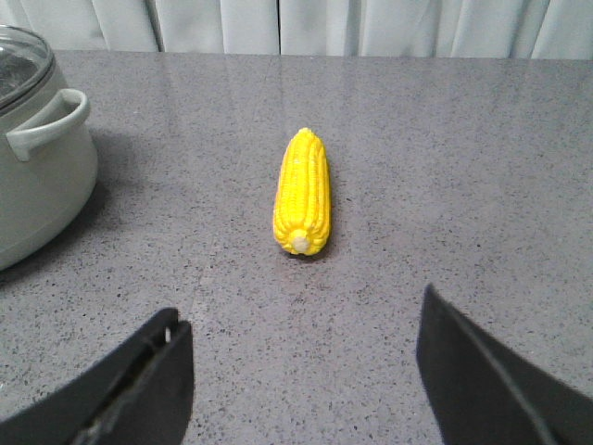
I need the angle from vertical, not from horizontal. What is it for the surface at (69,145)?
8°
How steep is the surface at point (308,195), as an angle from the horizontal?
13°
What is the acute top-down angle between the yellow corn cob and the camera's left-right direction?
87°
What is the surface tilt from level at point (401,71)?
0°
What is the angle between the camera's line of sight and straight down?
48°
